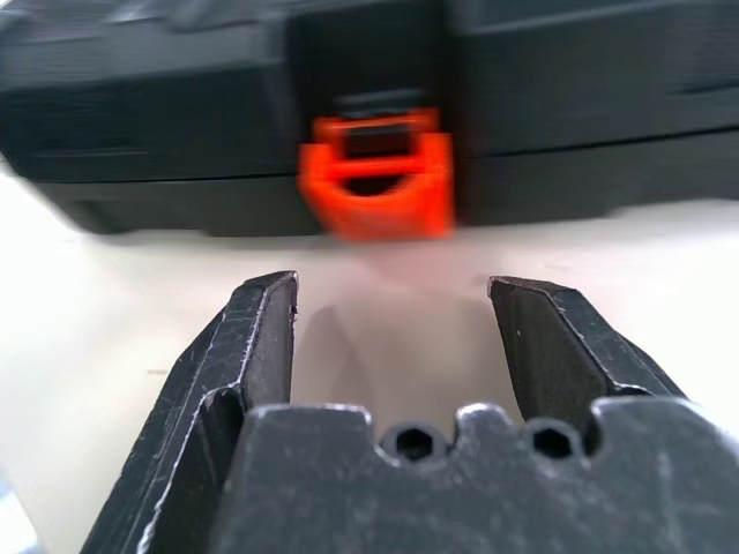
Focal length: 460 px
Q: Depth of the surface at <346, 62> from the viewer? Roughly is fine. Tell me briefly.
A: About 10 centimeters from the camera.
Q: Identify whichever of the surface at <564, 132> and the surface at <700, 425> lies farther from the camera. Tell me briefly.
A: The surface at <564, 132> is further away.
Q: Which is farther out, the surface at <231, 305> or the surface at <118, 244>? Tell me briefly.
A: Farther: the surface at <118, 244>
Q: please estimate depth for the surface at <193, 55>
Roughly is fine. Tell me briefly.
A: It's roughly 10 centimeters from the lens.
Q: For this image, determine the depth of the surface at <274, 109>. Roughly is fine. Tell me briefly.
A: It's 10 centimeters away.
Q: In three-dimensional space, how far apart are the surface at <193, 55> and the surface at <231, 305>? Roughly is fine. Tell me briefly.
A: About 6 centimeters.
